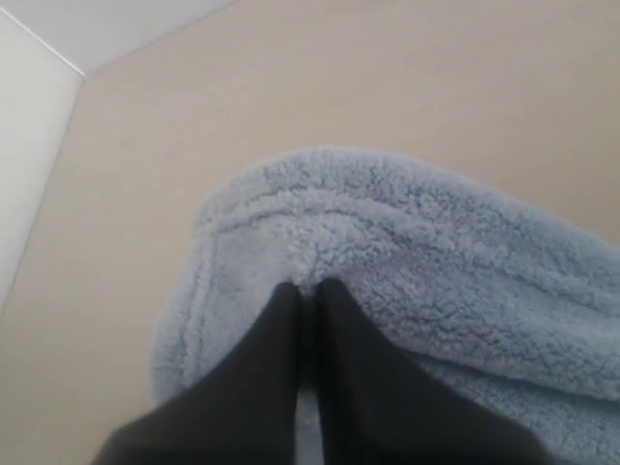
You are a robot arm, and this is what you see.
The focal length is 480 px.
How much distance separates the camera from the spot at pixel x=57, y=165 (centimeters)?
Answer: 60.3 centimeters
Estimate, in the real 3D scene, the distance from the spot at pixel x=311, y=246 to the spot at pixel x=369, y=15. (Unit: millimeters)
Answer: 374 millimeters
